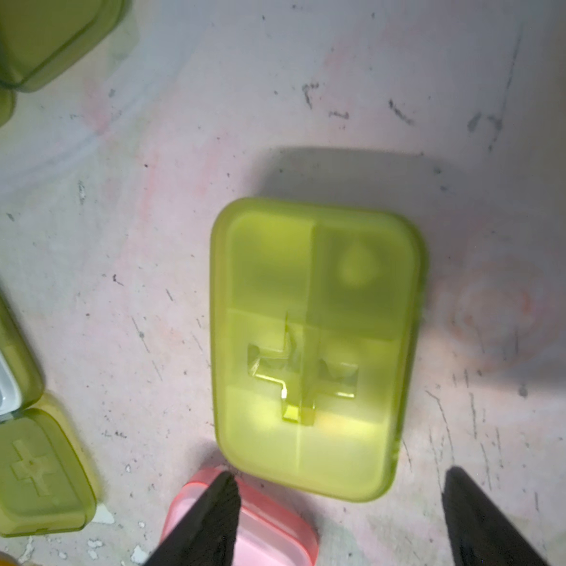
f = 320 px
Distance from the jaw tips to the yellow-green lid located at [19, 471] along the approach axis? [inches] about 2.7 inches
Should the end effector go left or right so it's aligned with the yellow-green lid located at [19, 471]? left
